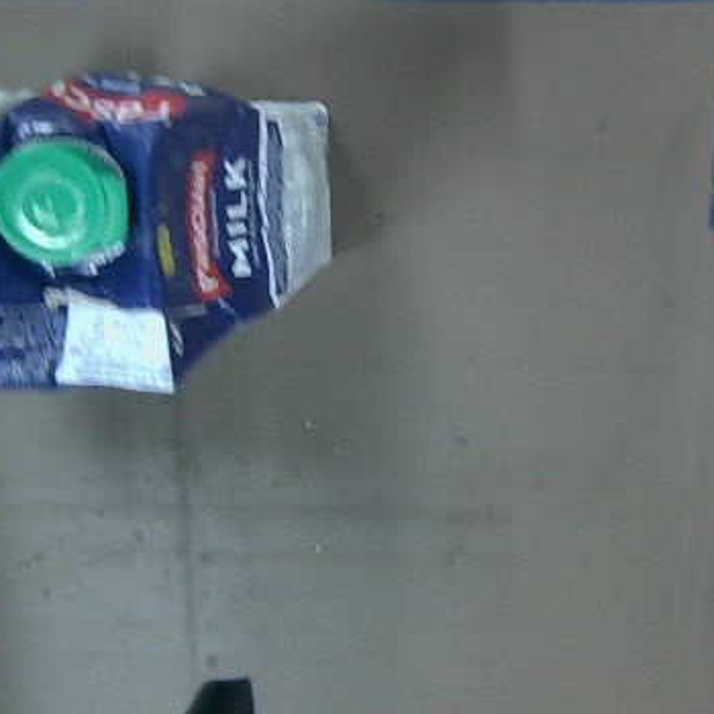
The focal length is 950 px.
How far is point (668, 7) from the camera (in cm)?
40.0
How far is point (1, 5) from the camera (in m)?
0.402
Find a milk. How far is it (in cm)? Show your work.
Pixel: (115, 268)
Edges: (137, 76), (137, 390)
Apparent size = 390 − 76 = 314 px
Physical size ≈ 8.5 cm
Distance from the camera = focal length × physical size / apparent size = 950 × 8.5 / 314 = 25.7 cm
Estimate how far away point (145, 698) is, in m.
0.491
